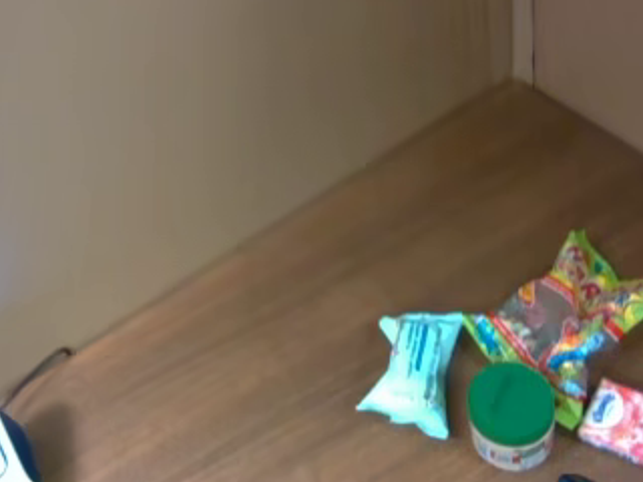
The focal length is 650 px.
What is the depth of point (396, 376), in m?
0.61
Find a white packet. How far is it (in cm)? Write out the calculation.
Pixel: (408, 394)
Edges: (402, 422), (414, 314)
Apparent size = sqrt((414 - 402)^2 + (422 - 314)^2) = 109 px
True size: about 10.5 cm
Distance from the camera = focal length * true size / apparent size = 650 * 10.5 / 109 = 62.6 cm
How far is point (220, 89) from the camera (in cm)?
67.9
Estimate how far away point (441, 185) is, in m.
0.79
